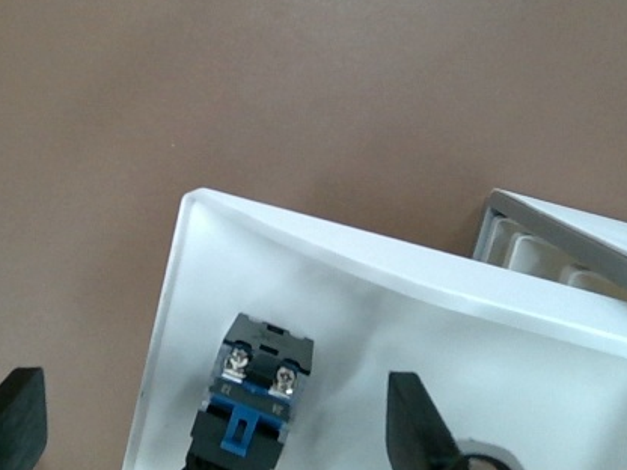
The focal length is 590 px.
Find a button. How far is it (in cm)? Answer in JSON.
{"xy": [252, 399], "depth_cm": 18.2}
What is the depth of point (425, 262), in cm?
18.3
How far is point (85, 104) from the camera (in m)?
0.433
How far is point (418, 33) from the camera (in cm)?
39.5
